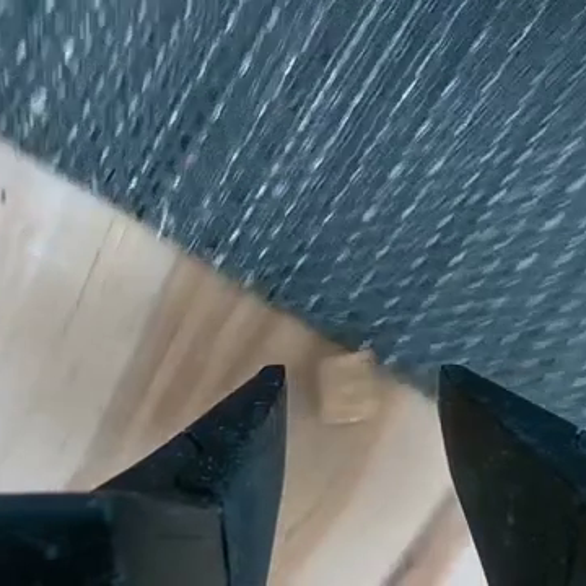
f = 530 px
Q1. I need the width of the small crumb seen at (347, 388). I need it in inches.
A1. 0.6 in

